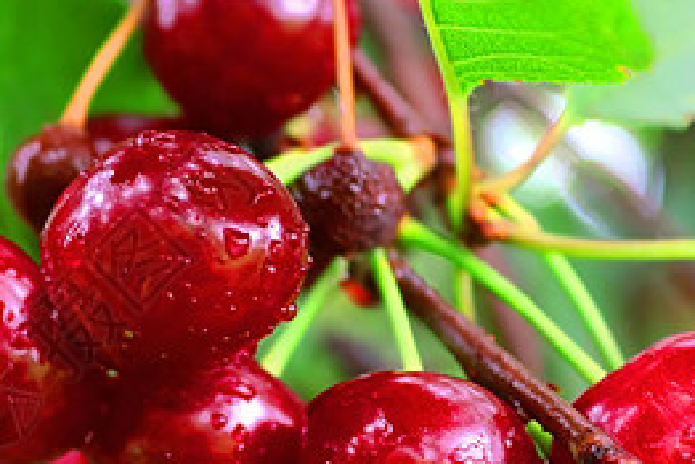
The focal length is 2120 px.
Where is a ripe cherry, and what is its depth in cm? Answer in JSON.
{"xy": [173, 253], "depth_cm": 14.0}
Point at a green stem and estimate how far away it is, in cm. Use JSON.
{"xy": [505, 295], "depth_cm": 15.8}
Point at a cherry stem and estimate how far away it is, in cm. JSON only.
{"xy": [340, 33], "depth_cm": 16.5}
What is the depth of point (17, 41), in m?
0.181
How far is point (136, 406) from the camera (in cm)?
15.2
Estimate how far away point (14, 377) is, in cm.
14.8
